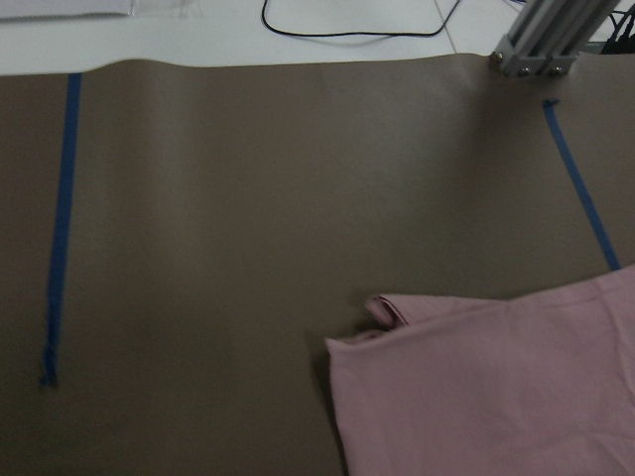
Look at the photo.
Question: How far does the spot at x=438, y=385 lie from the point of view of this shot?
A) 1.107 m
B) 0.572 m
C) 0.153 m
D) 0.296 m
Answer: D

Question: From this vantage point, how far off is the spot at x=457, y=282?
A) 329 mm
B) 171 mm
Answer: A

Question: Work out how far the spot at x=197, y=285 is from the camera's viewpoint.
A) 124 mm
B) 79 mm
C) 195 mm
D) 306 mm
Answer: D

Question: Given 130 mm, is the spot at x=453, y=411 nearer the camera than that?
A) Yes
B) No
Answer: B

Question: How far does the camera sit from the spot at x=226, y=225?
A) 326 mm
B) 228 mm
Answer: A

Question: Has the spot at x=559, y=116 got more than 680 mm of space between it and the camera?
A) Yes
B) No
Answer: B

